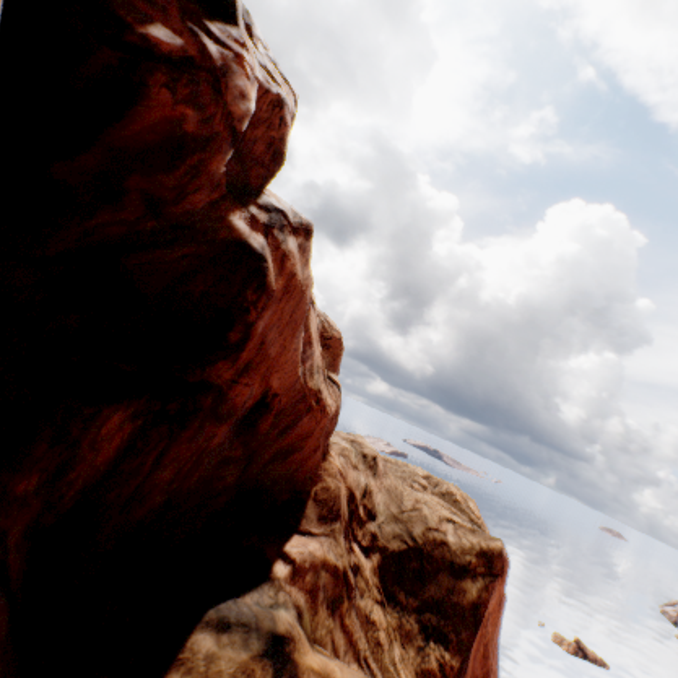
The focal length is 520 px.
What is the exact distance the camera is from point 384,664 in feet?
38.1

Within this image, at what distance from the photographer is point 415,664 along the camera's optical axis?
1238cm

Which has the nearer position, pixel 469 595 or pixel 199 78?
pixel 199 78

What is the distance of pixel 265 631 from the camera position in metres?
8.01

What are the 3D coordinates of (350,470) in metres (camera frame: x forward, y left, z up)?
(15.49, -0.42, -3.86)

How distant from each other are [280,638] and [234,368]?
420 centimetres

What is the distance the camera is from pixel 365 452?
18.0m

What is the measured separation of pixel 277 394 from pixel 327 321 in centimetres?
661

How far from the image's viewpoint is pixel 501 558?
15673mm

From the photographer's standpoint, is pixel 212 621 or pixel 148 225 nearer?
pixel 148 225

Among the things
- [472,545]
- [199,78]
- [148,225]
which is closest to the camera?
[199,78]

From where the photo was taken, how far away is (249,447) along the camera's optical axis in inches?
424

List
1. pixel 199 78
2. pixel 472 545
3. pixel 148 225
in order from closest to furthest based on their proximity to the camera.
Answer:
pixel 199 78 < pixel 148 225 < pixel 472 545

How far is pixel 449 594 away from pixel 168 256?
11.6 m

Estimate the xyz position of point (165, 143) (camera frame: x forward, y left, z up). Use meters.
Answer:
(6.62, 2.11, 2.42)

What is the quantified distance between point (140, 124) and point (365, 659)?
35.3ft

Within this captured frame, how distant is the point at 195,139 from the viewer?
7.09 meters

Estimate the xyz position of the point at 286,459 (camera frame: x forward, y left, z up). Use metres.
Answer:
(11.97, 1.10, -2.69)

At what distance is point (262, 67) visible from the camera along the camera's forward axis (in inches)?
371

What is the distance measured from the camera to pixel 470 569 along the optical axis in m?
14.7

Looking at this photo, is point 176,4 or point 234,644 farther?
point 234,644

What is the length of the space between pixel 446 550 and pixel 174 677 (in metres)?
9.88

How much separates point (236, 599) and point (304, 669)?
58.3 inches
